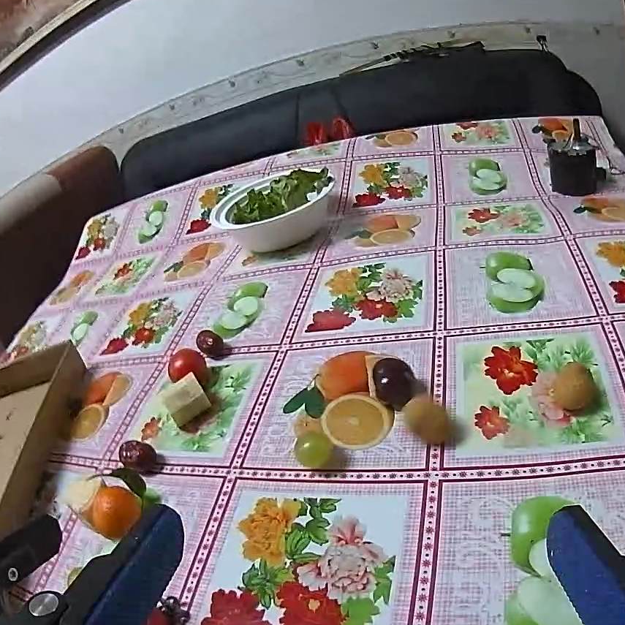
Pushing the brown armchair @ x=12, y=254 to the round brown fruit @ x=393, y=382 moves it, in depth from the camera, closer
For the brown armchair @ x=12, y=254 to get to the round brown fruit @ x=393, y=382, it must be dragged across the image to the right.
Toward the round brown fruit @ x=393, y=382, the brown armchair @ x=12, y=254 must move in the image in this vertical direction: down.
